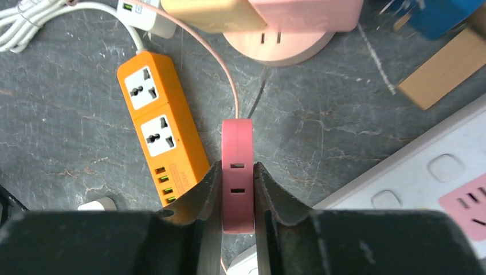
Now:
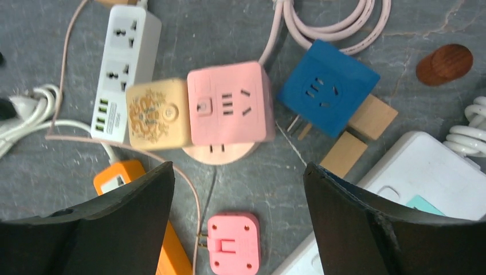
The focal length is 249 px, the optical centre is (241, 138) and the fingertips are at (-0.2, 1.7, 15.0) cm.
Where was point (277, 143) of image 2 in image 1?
[351, 46]
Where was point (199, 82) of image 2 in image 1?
out of view
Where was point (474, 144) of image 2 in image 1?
out of view
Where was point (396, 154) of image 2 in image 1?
out of view
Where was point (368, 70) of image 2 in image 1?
out of view
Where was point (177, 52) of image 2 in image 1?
out of view
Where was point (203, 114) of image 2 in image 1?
out of view
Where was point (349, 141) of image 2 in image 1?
[468, 43]
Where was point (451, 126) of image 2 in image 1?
out of view
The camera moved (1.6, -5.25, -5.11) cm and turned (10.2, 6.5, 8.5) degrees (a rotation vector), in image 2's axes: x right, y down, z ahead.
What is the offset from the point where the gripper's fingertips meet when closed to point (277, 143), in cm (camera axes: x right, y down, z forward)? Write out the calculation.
In image 1: (351, 46)
Lens distortion: small
Corrected for the turn = (351, 46) rotated by (-10.2, -6.5, -8.5) degrees = (304, 84)
Disparity in y = 84 - 143 = -59 px
Pixels from centre = 84 - 138 = -54 px
Depth = (focal length * move down - pixels from centre * move ahead) / disparity = (249 * (-5.25) - (-54) * (-5.11)) / (-59) = (-1307.25 - 275.94) / (-59) = -1583.19 / (-59) = 26.8 cm
Right of the camera = (x - centre x) * depth / focal length = (277 - 241) * 26.8 / 249 = 3.9 cm
Down from the camera = (y - centre y) * depth / focal length = (143 - 138) * 26.8 / 249 = 0.5 cm
Offset = (right, down, depth) - fingertips = (3.9, 0.5, 26.8) - (-0.2, 1.7, 15.0) = (4.1, -1.2, 11.8) cm
Between the fingers? no
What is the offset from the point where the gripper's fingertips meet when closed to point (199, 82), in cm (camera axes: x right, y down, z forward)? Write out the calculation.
In image 1: out of view, so can't triangulate
Depth: about 19.1 cm
Right of the camera = (x - centre x) * depth / focal length = (199 - 241) * 19.1 / 249 = -3.2 cm
Down from the camera = (y - centre y) * depth / focal length = (82 - 138) * 19.1 / 249 = -4.3 cm
Offset = (right, down, depth) - fingertips = (-3.2, -4.3, 19.1) - (-0.2, 1.7, 15.0) = (-3.0, -6.0, 4.1) cm
Between the fingers? no
